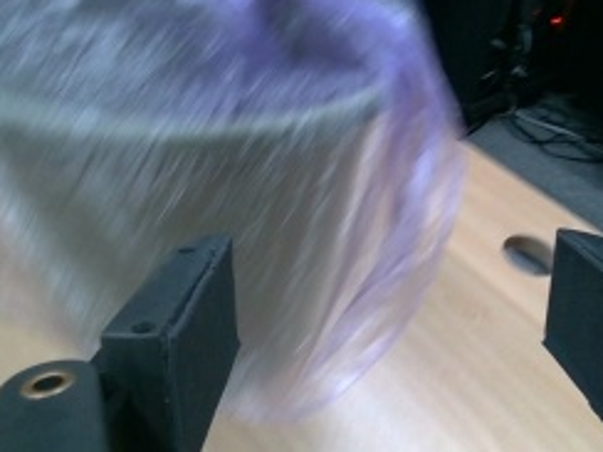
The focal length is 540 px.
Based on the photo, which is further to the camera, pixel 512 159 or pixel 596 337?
pixel 512 159

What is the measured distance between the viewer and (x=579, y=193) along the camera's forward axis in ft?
5.35

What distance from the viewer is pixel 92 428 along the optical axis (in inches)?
2.26

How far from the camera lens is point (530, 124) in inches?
75.75

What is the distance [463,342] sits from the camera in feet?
1.20

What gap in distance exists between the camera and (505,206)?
485 millimetres

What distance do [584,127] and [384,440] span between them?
1972mm

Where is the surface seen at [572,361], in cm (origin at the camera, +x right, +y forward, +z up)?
(4.7, 9.0, -2.4)

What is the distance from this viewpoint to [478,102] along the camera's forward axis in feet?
5.91

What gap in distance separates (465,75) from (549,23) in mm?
502

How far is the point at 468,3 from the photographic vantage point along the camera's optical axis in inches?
60.63

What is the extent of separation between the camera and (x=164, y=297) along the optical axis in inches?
3.12

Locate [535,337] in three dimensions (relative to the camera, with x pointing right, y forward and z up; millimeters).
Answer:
(168, 374, -80)

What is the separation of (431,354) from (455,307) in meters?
0.05

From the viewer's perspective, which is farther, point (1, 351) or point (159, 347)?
point (1, 351)

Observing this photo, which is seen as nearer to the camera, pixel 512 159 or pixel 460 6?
pixel 460 6

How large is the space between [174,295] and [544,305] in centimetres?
38.1
